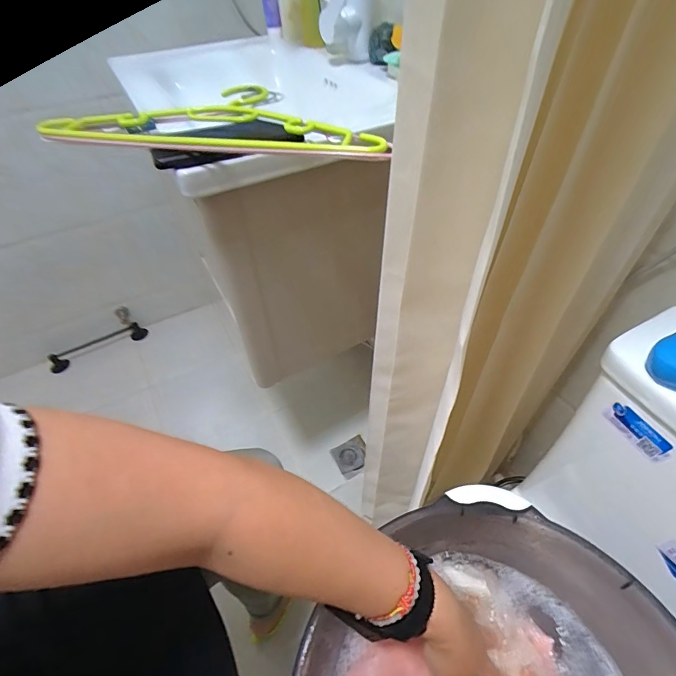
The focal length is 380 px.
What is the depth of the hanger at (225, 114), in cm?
43.6
